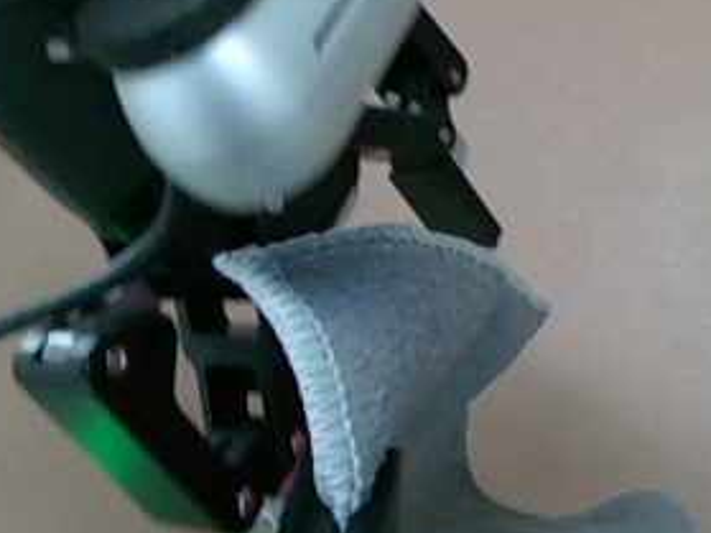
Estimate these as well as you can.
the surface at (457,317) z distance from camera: 17 cm
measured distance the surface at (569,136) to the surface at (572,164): 2 cm
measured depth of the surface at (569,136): 59 cm
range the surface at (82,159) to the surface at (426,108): 9 cm
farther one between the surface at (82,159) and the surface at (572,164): the surface at (572,164)
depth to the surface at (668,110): 56 cm
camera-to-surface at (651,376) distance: 53 cm
